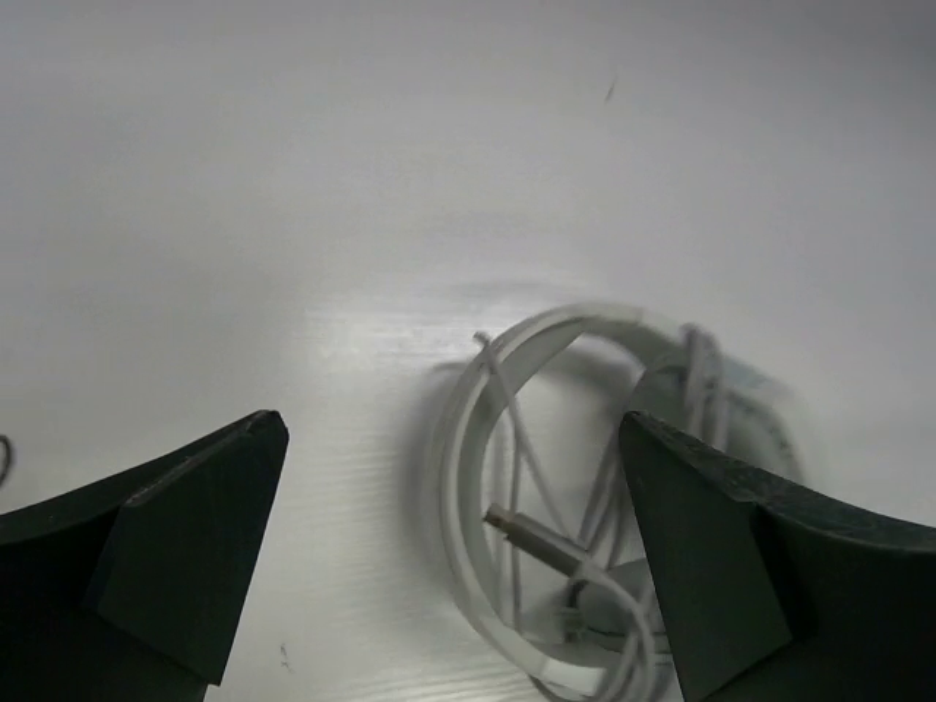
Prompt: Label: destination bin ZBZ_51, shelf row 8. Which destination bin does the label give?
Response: The label gives destination bin ZBZ_51.

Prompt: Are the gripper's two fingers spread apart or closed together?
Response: Spread apart

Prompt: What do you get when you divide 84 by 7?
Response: Twelve

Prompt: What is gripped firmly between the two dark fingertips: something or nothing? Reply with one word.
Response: Nothing

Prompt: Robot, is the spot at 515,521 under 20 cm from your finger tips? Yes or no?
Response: yes

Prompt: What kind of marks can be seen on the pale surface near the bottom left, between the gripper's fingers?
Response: There are a few small, thin dark marks on the pale surface.

